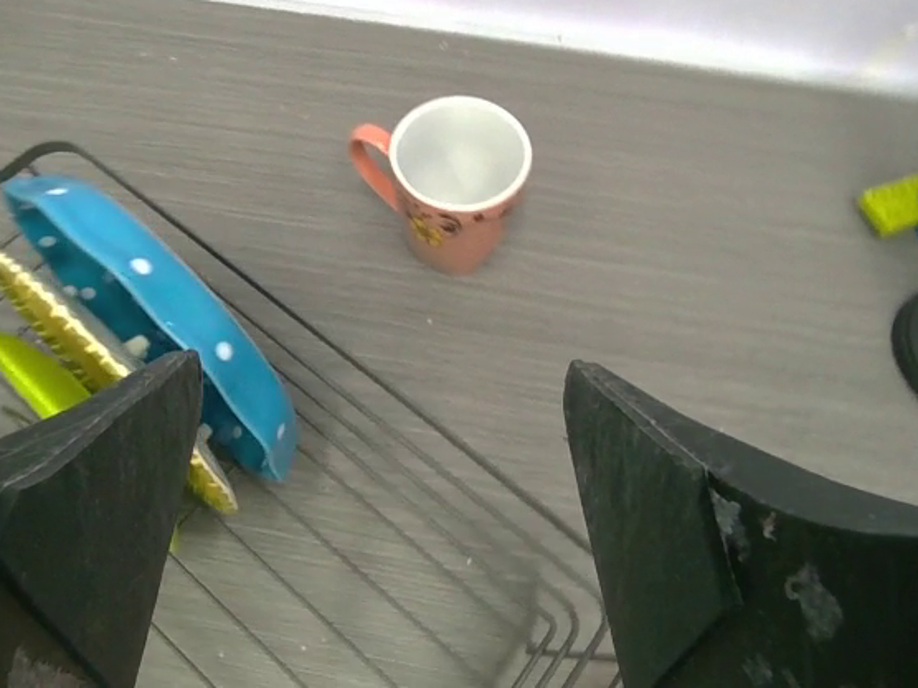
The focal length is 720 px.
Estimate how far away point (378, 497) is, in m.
0.425
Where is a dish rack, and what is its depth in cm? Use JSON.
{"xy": [395, 573], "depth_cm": 40.6}
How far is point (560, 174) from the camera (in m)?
0.532
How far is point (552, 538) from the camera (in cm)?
41.4
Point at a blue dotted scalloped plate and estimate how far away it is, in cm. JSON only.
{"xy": [118, 268], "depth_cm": 27.5}
